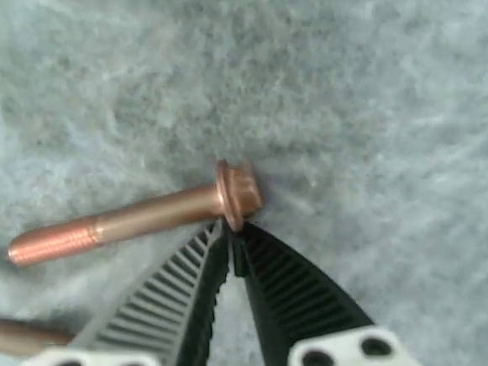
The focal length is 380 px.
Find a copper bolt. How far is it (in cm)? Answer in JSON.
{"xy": [233, 197], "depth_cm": 11.0}
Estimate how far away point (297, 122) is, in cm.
11.6
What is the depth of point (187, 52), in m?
0.108
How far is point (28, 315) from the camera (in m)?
0.128
